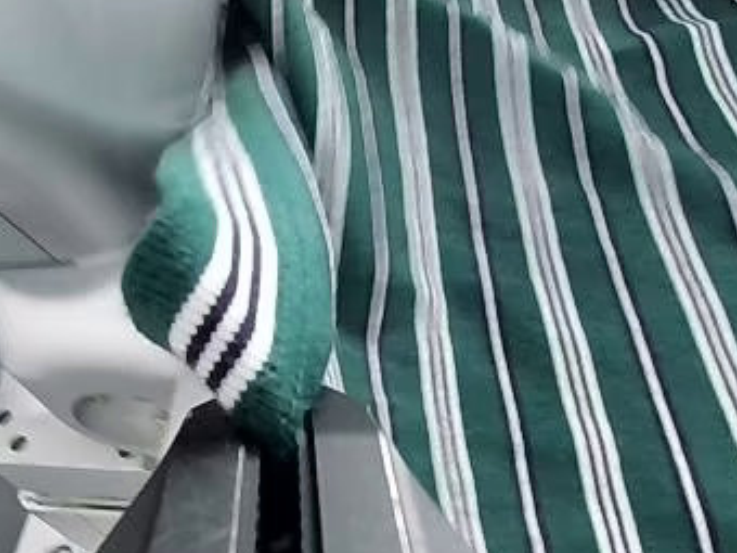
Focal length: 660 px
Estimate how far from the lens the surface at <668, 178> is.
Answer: I'd estimate 238 millimetres.
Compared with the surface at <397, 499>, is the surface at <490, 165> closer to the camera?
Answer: no
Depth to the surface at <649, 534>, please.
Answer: It's about 172 millimetres away.
